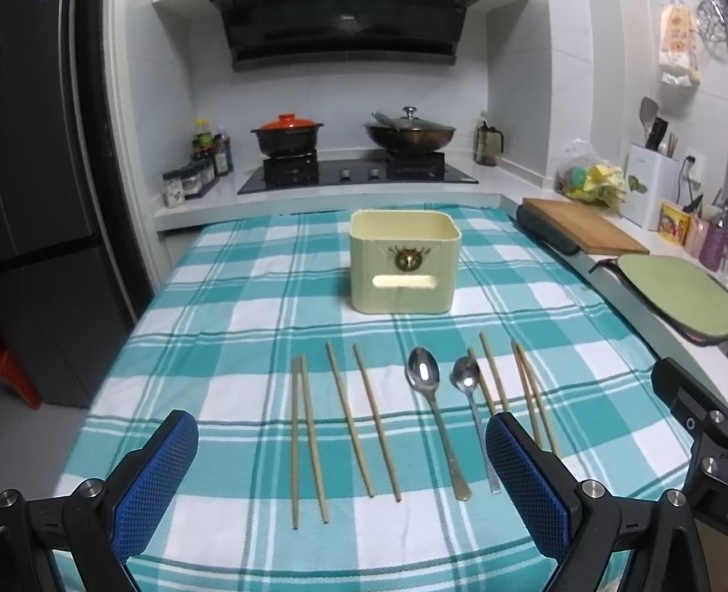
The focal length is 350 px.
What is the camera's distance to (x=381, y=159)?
52.45 inches

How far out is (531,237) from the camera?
81.0cm

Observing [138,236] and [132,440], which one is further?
[138,236]

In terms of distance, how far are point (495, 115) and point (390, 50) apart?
1.709 feet

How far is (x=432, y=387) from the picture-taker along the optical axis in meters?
0.393

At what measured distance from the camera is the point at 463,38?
1.153 m

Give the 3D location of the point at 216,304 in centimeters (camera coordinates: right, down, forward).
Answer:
(-25.2, 1.3, 55.5)

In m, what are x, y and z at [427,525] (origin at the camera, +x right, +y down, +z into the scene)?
(0.060, 0.200, 0.253)

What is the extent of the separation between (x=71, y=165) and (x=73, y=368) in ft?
2.761

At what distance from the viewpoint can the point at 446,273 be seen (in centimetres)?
49.7

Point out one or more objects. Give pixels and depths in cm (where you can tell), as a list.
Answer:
- teal checked tablecloth [231, 349]: 46.2 cm
- fridge [24, 214]
- red-lidded pot [288, 134]: 101.7 cm
- large spoon [423, 372]: 40.2 cm
- cream utensil holder [403, 263]: 48.4 cm
- wok [410, 133]: 101.0 cm

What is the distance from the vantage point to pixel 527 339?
476 millimetres

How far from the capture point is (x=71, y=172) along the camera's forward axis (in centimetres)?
67.8

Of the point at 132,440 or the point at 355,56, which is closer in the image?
the point at 132,440

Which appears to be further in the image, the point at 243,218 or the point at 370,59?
the point at 370,59

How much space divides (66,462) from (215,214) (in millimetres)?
759

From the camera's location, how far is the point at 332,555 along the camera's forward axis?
0.227m

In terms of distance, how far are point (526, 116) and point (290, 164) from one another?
2.886 ft
